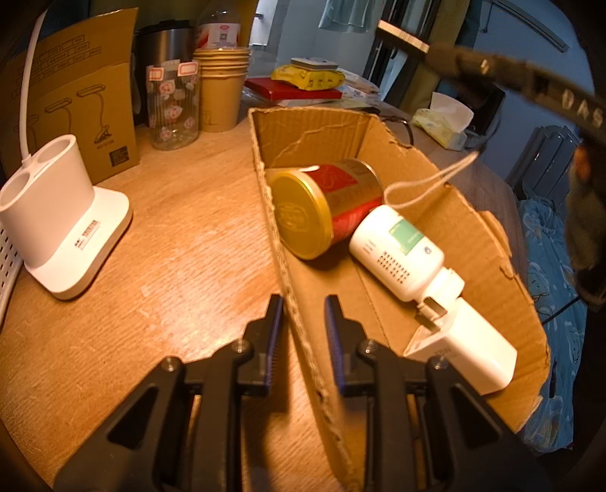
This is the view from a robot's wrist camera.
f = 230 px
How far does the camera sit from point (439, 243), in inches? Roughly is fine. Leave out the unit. 6
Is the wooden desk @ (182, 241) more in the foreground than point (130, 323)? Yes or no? no
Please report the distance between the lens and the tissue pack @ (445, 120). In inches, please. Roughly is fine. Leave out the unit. 16
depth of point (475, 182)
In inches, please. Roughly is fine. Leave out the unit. 14
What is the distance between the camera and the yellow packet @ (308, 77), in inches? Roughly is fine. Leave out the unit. 13
